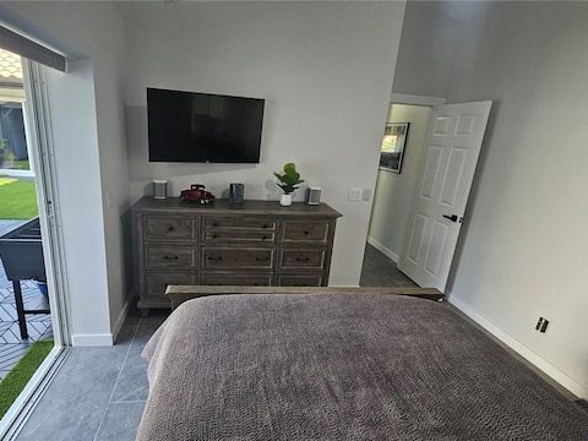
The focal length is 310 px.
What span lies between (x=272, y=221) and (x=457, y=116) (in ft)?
7.20

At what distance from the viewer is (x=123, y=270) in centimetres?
250

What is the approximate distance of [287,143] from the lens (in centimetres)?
289

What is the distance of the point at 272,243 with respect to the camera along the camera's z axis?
2.61 metres

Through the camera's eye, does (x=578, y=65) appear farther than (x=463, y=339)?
Yes

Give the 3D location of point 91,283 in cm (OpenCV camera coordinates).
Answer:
(-144, 45, 206)

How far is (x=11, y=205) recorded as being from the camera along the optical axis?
487cm

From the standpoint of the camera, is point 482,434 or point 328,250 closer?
point 482,434

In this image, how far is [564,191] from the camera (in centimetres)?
254

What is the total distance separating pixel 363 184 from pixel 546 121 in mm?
1417

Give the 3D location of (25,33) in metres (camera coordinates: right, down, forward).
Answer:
(-1.23, -0.85, 1.29)

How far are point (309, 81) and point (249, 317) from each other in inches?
86.6

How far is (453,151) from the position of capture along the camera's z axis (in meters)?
3.39

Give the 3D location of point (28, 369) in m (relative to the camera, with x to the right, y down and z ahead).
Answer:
(-1.76, 0.99, 1.88)

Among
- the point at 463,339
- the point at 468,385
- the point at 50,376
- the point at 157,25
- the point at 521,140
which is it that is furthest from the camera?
the point at 521,140

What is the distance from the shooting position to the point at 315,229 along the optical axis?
2.68m

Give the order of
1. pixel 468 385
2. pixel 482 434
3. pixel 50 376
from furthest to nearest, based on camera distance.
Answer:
pixel 50 376 > pixel 468 385 > pixel 482 434

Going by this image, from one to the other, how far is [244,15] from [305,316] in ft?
7.90

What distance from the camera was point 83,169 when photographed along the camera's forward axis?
72.8 inches

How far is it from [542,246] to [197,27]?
3204 mm

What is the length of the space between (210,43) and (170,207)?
139cm

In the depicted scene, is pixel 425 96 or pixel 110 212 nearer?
pixel 110 212

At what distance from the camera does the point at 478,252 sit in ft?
10.6
